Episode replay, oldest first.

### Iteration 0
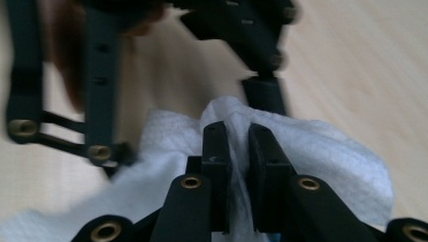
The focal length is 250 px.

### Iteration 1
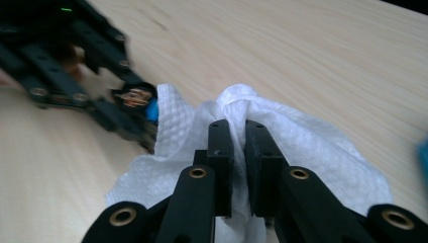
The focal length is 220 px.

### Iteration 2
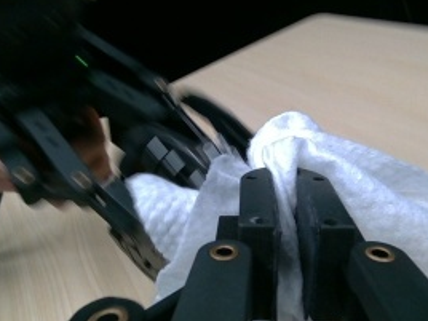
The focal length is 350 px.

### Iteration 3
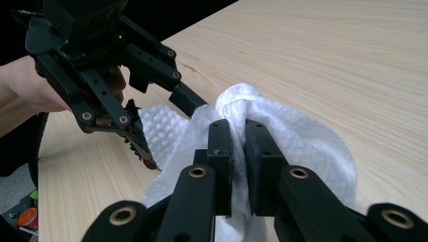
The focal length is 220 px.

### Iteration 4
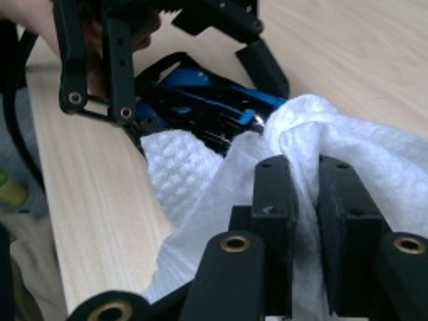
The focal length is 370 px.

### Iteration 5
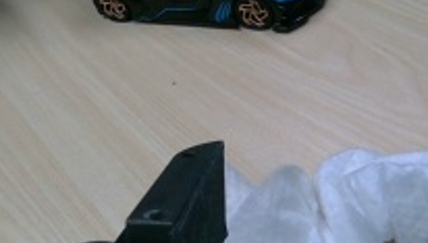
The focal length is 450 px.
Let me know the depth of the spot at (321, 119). 199 millimeters
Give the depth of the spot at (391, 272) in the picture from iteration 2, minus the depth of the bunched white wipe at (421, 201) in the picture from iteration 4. -34 millimeters
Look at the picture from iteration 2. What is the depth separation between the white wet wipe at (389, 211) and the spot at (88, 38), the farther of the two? 100 millimeters
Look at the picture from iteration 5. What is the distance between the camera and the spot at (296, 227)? 156 millimeters
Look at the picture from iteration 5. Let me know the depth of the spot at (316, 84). 215 millimeters
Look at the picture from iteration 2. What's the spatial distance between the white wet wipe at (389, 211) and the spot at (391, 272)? 40 millimeters
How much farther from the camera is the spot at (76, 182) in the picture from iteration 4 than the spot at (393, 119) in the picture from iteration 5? 50 millimeters
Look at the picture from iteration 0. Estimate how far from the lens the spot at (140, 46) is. 176 millimeters
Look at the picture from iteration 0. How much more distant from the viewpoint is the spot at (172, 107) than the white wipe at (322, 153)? 64 millimeters
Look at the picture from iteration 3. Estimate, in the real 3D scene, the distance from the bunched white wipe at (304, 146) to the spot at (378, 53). 258 millimeters
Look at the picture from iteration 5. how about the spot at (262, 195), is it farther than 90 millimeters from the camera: yes
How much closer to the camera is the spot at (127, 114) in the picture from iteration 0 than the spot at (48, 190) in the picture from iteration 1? 29 millimeters
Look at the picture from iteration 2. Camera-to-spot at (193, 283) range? 59 millimeters
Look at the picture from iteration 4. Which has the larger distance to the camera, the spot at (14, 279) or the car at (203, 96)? the spot at (14, 279)
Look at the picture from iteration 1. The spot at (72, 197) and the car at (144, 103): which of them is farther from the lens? the spot at (72, 197)
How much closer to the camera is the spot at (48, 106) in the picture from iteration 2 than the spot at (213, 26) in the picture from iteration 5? 91 millimeters
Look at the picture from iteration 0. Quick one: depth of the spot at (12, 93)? 70 millimeters
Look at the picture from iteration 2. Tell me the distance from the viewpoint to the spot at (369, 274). 58 millimeters
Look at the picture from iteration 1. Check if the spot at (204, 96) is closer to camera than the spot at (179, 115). no
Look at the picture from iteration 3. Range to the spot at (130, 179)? 233 millimeters
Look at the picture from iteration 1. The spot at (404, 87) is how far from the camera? 242 millimeters
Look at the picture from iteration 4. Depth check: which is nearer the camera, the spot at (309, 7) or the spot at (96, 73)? the spot at (96, 73)
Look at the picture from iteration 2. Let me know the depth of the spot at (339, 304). 72 millimeters
